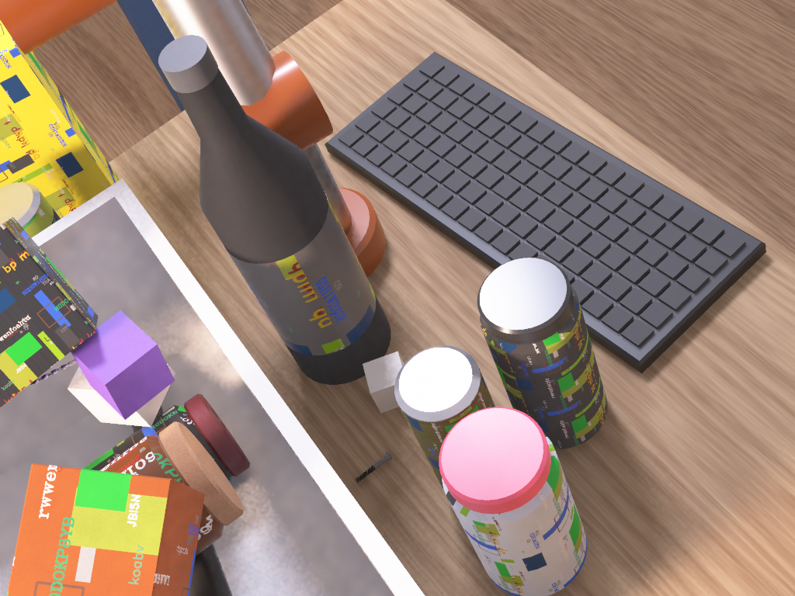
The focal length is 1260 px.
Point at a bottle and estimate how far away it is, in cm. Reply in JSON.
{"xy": [278, 226], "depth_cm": 79.4}
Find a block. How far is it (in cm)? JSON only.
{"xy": [383, 379], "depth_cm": 89.2}
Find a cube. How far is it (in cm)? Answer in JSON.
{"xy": [123, 365], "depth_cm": 79.7}
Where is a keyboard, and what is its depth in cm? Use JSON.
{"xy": [547, 205], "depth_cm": 95.7}
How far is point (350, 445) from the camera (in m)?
0.900
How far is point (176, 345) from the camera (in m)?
0.986
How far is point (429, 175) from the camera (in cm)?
101.2
